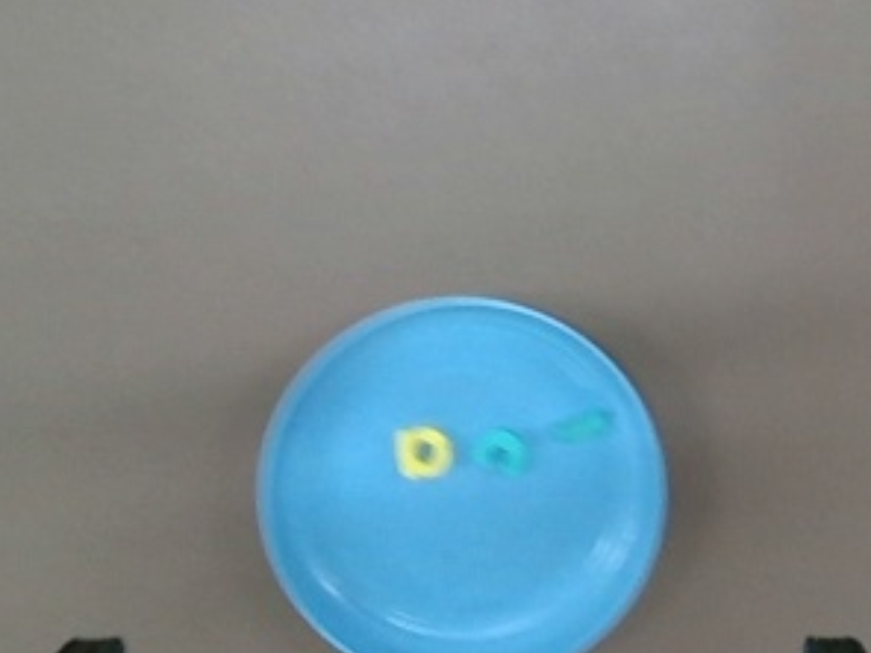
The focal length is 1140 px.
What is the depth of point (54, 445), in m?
0.575
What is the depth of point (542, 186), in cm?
57.2
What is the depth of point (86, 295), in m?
0.569
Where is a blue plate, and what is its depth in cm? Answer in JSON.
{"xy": [463, 495], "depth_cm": 57.8}
